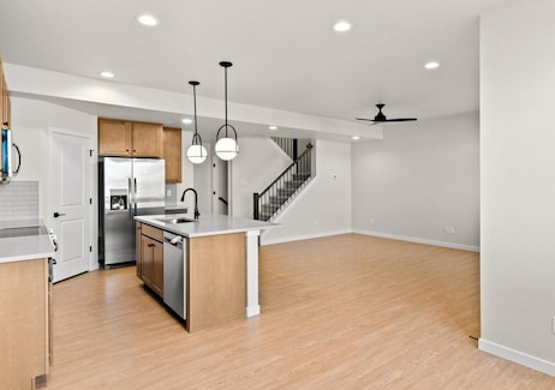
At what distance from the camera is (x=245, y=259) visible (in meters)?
3.64

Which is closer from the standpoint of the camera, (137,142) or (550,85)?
(550,85)

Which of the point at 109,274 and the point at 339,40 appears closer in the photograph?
the point at 339,40

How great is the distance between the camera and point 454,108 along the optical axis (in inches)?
258

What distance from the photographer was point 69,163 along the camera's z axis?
5.22 m

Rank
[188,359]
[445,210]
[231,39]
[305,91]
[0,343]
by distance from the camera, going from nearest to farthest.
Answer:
[0,343], [188,359], [231,39], [305,91], [445,210]

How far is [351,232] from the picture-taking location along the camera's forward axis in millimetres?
9425

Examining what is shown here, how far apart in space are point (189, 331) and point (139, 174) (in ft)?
11.2

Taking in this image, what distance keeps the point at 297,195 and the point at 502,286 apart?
595 centimetres

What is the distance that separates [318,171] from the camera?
8762 mm

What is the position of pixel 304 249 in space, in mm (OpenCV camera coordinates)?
(554, 1100, 7294)

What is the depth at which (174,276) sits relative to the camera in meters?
3.58

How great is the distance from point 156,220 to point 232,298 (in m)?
1.44

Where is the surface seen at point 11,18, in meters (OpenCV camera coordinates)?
(-2.13, -1.41, 3.04)

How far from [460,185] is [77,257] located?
693 centimetres

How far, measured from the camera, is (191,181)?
6.88 meters

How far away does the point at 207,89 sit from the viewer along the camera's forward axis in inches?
201

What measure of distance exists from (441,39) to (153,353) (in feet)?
12.3

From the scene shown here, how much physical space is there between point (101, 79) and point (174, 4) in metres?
2.37

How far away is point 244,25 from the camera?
3147 mm

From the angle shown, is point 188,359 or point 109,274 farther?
point 109,274

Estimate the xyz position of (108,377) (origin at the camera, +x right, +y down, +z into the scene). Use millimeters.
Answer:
(-1172, 1275, 2530)

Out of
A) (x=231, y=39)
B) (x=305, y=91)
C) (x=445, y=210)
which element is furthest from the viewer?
(x=445, y=210)
